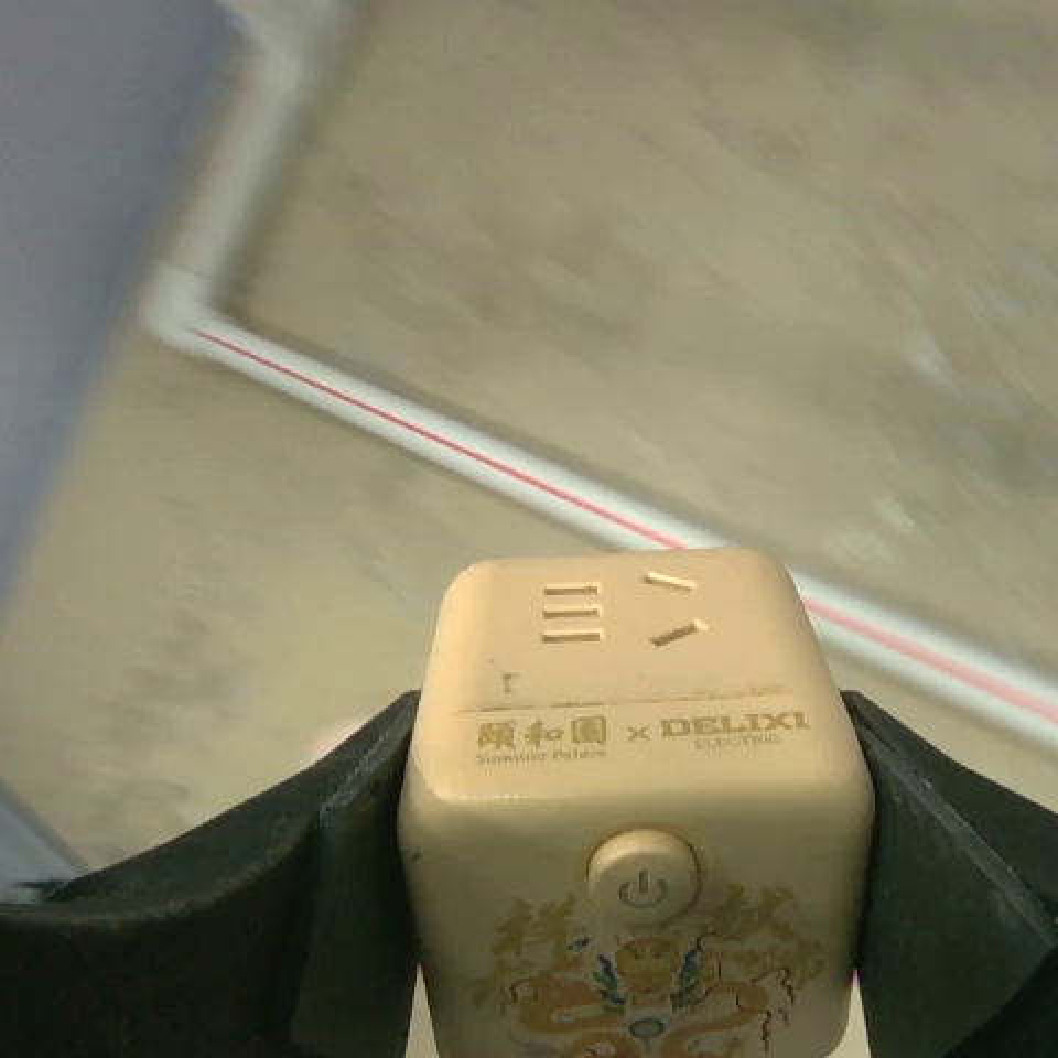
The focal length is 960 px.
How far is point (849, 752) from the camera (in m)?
0.109
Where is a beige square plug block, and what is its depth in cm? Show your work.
Location: (638, 799)
Endpoints: (402, 803), (871, 803)
Size in the image = 871 − 402 = 469 px
True size ≈ 5.1 cm
Distance from the camera = focal length × true size / size in the image = 960 × 5.1 / 469 = 10.4 cm
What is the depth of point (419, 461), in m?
0.535
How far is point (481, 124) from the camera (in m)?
0.561
